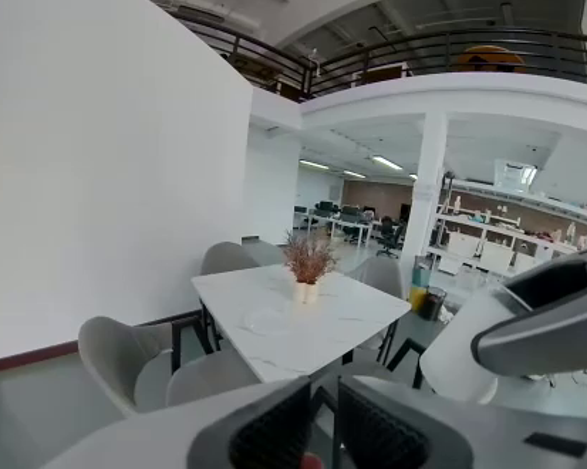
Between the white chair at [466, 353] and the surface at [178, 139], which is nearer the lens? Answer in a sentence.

Of the white chair at [466, 353] and the surface at [178, 139], the one nearer the lens is the white chair at [466, 353].

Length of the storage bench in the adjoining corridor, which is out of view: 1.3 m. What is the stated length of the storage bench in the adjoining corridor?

The storage bench is stated to be 1.3 m long.

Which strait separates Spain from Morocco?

The Strait of Gibraltar separates Spain from Morocco.

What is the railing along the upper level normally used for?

Preventing people from falling.

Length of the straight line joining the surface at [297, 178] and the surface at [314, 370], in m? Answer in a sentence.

The straight-line distance between the surface at [297, 178] and the surface at [314, 370] is 5.34 metres.

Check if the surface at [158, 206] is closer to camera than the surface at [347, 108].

yes

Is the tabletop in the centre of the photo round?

No, it is not.

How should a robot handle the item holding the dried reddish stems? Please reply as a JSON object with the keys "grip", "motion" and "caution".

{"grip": "hold the pale container gently near its base", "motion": "lift slowly and keep it upright", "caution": "avoid brushing against the brittle stems"}

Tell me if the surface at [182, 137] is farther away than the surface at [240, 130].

no

